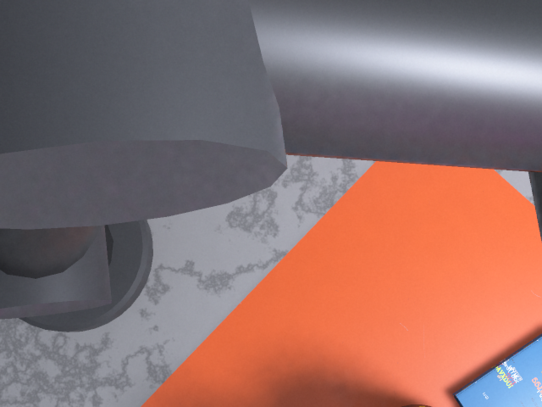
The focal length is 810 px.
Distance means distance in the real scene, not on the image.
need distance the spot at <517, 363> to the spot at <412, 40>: About 19.7 in.
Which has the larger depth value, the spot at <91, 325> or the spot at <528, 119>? the spot at <91, 325>
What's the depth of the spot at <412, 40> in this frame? 8.9 in, roughly.
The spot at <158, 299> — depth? It's roughly 27.2 in from the lens.
